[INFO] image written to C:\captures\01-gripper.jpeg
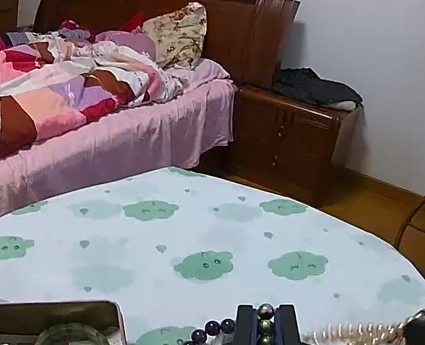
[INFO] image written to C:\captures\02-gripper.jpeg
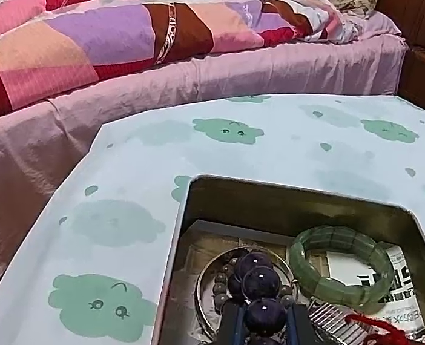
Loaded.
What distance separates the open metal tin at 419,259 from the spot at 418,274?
My estimate is 0.01 m.

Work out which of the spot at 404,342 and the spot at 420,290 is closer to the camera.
Going with the spot at 404,342.

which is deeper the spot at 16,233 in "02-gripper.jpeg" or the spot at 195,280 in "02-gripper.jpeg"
The spot at 16,233 in "02-gripper.jpeg" lies farther out.

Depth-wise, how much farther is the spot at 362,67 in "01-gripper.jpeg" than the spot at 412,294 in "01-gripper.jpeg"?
Estimated 1.38 m.

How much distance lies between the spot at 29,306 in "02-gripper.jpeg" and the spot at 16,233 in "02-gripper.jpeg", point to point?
Looks like 0.62 m.

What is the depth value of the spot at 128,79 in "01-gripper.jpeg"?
Roughly 1.37 m from the viewpoint.

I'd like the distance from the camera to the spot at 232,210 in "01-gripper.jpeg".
The camera is 0.49 m from the spot at 232,210 in "01-gripper.jpeg".

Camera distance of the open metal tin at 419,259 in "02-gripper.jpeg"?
The depth is 0.20 m.

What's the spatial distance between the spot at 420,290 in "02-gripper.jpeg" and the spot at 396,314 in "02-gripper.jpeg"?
Around 0.02 m, point to point.

